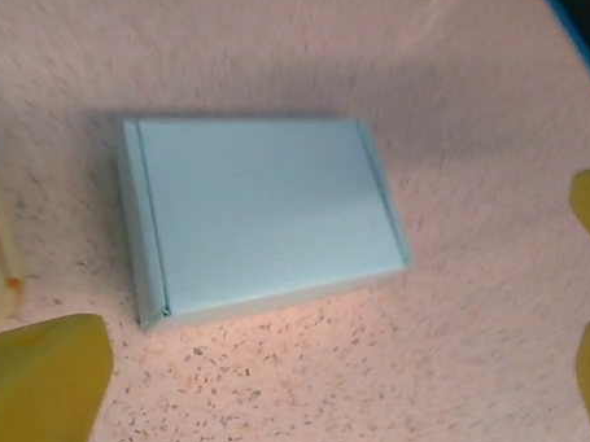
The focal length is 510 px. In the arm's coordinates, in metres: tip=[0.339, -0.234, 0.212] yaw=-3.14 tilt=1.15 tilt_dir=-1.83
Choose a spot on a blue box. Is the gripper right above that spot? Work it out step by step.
Blue box: pixel (256, 214)
Spot straight below the gripper: (139, 438)
Offset right in the picture ≈ 0.028 m
Offset up in the picture ≈ 0.104 m
Picture right, in the arm's axes = (cos(yaw), sin(yaw)) = (cos(-3.14), sin(-3.14)) = (-1.000, -0.002)
Picture up, in the arm's axes = (-sin(yaw), cos(yaw)) = (0.002, -1.000)
Move = offset right · picture right + offset up · picture up = 0.028 · (-1.000, -0.002) + 0.104 · (0.002, -1.000) = (-0.028, -0.104) m
New position = tip + move = (0.339, -0.234) + (-0.028, -0.104) = (0.311, -0.338) m
Distance to move = √((-0.028)² + (-0.104)²) = 0.108 m
Lined up (within 0.02 m)? 0.108 ≥ 0.02, so no
